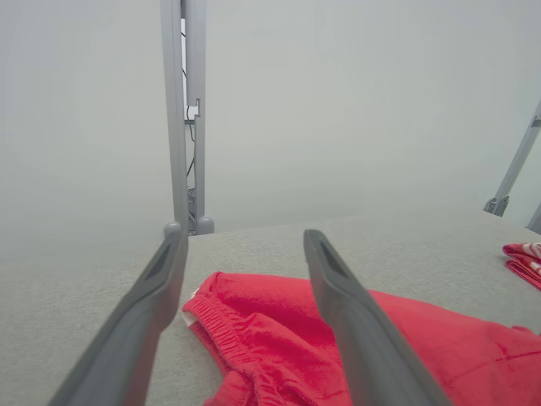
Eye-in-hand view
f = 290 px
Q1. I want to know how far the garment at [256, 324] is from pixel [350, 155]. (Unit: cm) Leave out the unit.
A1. 65.9

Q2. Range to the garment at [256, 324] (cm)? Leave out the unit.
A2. 20.6

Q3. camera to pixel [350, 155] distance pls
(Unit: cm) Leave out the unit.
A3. 79.1

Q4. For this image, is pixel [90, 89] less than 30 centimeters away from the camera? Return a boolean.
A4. false

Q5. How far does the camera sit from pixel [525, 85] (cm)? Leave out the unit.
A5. 88.4

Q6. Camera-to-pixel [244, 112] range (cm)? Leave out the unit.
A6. 61.9

